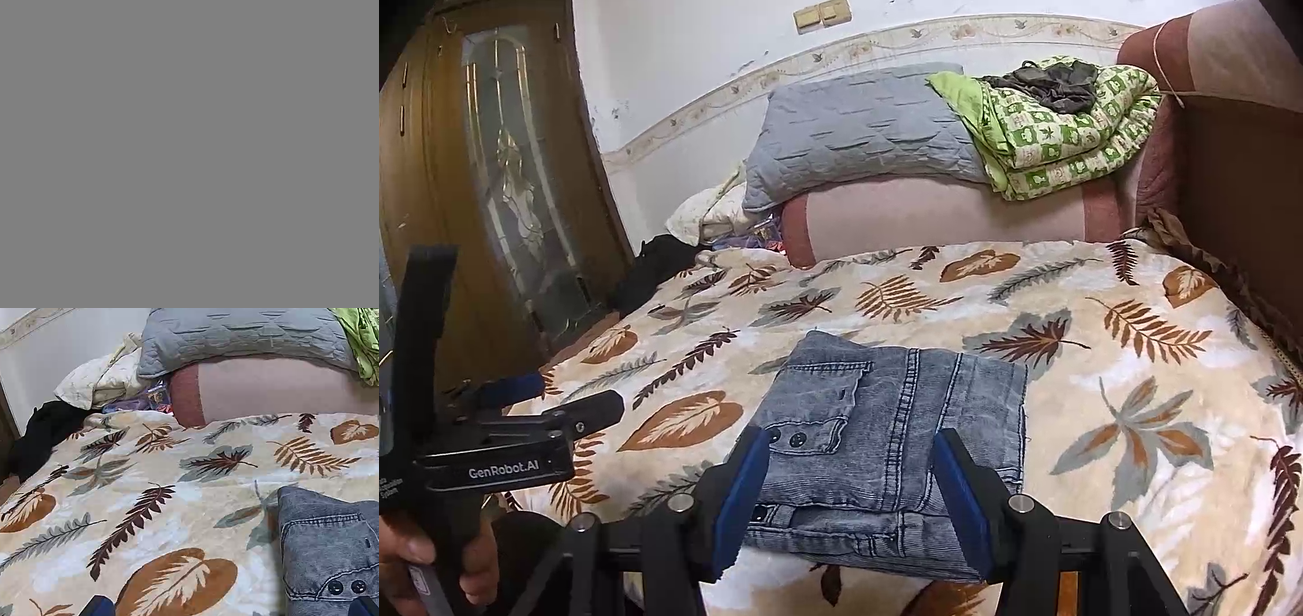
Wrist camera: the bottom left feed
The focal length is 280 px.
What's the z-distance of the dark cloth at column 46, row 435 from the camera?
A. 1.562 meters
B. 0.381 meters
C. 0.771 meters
C. 0.771 meters
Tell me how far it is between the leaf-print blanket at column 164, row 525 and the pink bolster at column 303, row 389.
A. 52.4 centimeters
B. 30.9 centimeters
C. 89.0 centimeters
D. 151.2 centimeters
A. 52.4 centimeters
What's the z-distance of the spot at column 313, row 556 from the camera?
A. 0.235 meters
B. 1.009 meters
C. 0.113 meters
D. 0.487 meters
A. 0.235 meters
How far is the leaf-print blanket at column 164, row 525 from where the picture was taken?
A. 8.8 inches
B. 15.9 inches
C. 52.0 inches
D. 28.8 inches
B. 15.9 inches
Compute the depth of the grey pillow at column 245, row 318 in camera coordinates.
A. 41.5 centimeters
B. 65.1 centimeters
B. 65.1 centimeters
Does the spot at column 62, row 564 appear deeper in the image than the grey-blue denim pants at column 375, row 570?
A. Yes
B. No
A. Yes
